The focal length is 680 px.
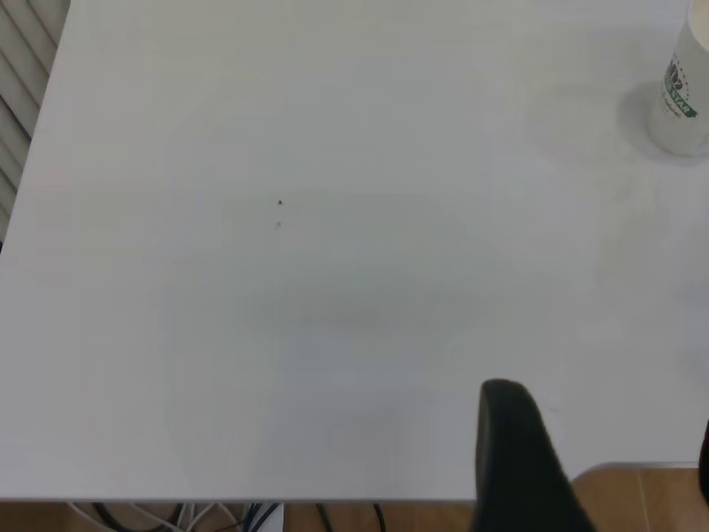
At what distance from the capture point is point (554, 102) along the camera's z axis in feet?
1.964

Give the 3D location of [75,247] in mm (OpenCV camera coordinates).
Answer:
(-223, -21, 534)

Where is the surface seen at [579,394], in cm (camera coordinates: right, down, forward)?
(15.2, 8.4, 47.7)

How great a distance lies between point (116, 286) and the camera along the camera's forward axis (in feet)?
1.700

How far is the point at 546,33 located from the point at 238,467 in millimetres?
471

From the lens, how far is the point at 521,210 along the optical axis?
1.797 feet

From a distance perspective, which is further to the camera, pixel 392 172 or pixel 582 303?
pixel 392 172

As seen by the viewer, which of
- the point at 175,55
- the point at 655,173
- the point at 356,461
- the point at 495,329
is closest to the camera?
the point at 356,461

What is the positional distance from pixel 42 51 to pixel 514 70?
1.502ft

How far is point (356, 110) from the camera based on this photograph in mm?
596

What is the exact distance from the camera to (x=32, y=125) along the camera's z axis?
0.682 m

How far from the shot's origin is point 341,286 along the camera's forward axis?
1.695 ft

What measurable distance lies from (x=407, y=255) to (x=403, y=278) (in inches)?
0.81

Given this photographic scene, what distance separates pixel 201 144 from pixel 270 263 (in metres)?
0.133

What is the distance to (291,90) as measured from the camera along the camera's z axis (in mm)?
607

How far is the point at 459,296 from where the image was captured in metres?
0.512

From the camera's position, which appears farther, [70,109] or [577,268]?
[70,109]

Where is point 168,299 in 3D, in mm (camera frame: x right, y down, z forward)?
(-145, 19, 512)

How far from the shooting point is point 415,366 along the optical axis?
0.486 m

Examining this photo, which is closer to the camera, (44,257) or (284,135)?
(44,257)

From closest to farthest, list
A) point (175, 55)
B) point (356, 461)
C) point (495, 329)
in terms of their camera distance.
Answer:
point (356, 461), point (495, 329), point (175, 55)

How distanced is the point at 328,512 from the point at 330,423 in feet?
2.502

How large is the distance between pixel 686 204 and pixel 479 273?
0.181 m
